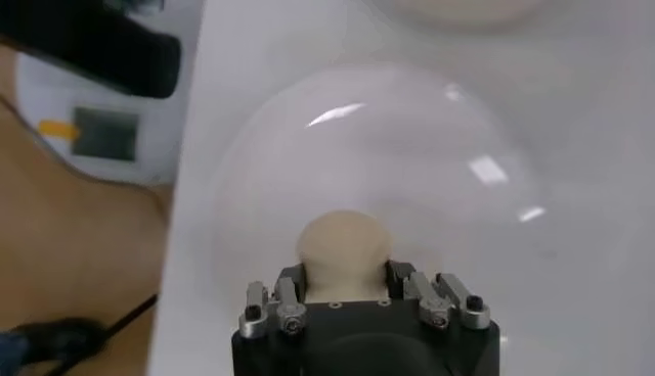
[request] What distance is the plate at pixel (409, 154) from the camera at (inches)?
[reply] I'd estimate 13.5 inches.
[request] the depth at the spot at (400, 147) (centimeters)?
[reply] About 34.1 centimeters from the camera.
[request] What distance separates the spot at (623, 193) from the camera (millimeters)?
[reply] Maybe 360 millimeters.
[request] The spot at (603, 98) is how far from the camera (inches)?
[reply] 14.4 inches.
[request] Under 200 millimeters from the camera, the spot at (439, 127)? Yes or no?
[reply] no
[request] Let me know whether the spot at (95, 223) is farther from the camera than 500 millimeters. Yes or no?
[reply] yes
